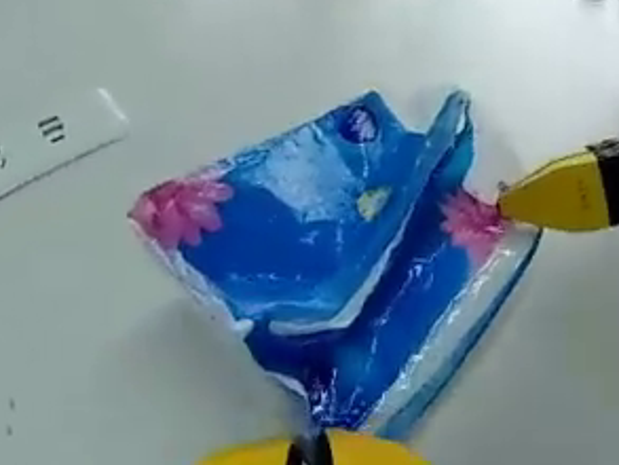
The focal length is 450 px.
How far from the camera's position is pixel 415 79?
1.011 feet

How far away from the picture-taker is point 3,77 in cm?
25.0

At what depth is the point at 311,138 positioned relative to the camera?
0.154m

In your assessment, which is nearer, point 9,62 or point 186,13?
point 9,62

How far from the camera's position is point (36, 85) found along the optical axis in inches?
9.72

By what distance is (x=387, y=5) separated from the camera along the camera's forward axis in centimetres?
39.3

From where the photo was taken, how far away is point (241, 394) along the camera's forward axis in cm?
15.5

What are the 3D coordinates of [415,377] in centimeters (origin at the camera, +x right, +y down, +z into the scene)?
(3.8, 5.2, 15.3)

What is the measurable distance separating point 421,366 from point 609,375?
116 millimetres

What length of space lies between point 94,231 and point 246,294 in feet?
0.349

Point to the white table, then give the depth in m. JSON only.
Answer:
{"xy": [148, 11], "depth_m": 0.322}

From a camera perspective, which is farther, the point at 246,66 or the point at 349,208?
the point at 246,66

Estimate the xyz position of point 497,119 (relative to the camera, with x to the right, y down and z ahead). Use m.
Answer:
(0.136, -0.082, 0.296)

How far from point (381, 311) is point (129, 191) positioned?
0.436 ft

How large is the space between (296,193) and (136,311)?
0.084 metres

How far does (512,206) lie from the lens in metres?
0.168

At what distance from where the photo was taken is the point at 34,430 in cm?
13.0

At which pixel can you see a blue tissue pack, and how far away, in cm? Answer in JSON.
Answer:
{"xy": [328, 242], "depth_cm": 13.4}
